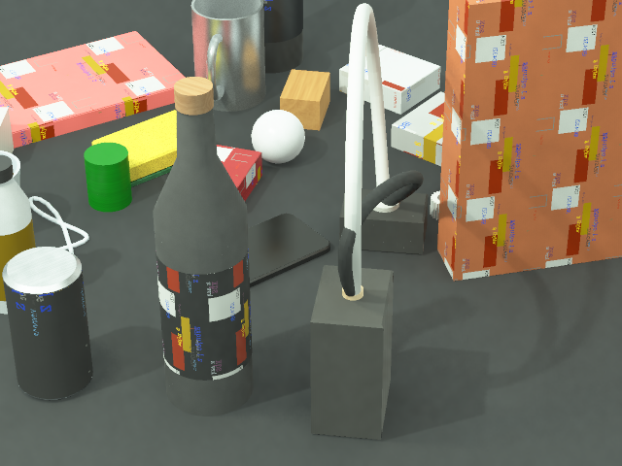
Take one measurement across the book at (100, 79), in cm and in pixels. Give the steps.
Real size ≈ 19.9 cm
Opposite edges: (5, 107), (167, 61)
Size in the image = √((167 − 5)² + (107 − 61)²) = 168 px
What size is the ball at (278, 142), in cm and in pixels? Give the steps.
Real size ≈ 5.6 cm
Opposite edges: (278, 110), (278, 163)
Size in the image = 163 − 110 = 53 px
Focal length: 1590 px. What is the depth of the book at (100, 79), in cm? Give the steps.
Depth = focal length × real size / size in the image = 1590 × 19.9 / 168 = 188.3 cm
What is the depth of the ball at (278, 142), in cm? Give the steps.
Depth = focal length × real size / size in the image = 1590 × 5.6 / 53 = 168.0 cm
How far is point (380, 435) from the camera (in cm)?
132.8
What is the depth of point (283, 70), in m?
1.860
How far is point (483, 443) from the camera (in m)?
1.330
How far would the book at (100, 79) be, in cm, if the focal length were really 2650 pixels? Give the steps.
Depth = focal length × real size / size in the image = 2650 × 19.9 / 168 = 313.9 cm
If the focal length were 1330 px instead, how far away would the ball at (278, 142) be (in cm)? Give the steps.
Depth = focal length × real size / size in the image = 1330 × 5.6 / 53 = 140.5 cm
